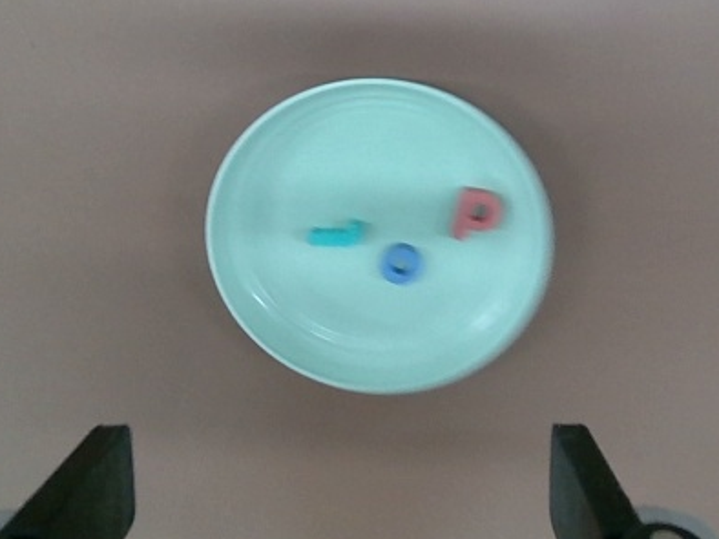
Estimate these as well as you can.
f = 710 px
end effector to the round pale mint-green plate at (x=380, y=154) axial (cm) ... 26
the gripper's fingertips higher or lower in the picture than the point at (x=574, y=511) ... higher
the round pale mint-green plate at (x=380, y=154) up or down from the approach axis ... up
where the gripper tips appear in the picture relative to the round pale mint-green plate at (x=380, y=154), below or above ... below
